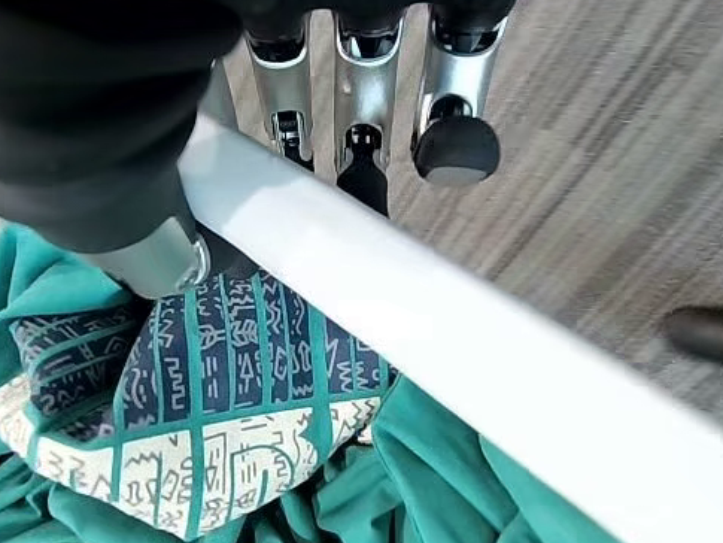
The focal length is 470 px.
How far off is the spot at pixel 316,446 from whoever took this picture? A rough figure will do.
0.13 meters.
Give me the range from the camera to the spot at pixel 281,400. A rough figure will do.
0.13 meters.
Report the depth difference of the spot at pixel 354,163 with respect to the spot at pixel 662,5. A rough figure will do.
-0.50 meters.
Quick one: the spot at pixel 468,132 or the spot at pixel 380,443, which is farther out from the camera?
The spot at pixel 380,443.
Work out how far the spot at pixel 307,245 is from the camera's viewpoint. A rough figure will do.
0.09 meters.
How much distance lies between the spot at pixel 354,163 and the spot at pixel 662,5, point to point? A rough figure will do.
0.70 meters.
